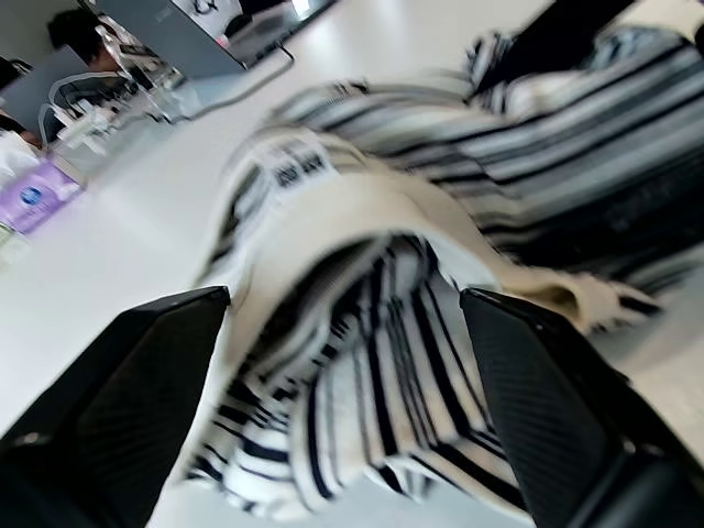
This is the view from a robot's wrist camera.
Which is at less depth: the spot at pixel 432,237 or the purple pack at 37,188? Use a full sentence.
In the comparison between the spot at pixel 432,237 and the purple pack at 37,188, the closer to the camera is the spot at pixel 432,237.
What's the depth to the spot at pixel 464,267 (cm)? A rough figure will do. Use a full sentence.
The camera is separated from the spot at pixel 464,267 by 10 cm.
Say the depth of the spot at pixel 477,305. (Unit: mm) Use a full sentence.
In camera coordinates, the spot at pixel 477,305 has a depth of 86 mm.
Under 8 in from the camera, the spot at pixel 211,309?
yes
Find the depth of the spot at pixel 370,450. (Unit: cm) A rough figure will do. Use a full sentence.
The distance from the camera to the spot at pixel 370,450 is 11 cm.
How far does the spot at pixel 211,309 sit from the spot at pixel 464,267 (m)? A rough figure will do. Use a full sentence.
The real-world distance between the spot at pixel 464,267 and the spot at pixel 211,309 is approximately 0.07 m.
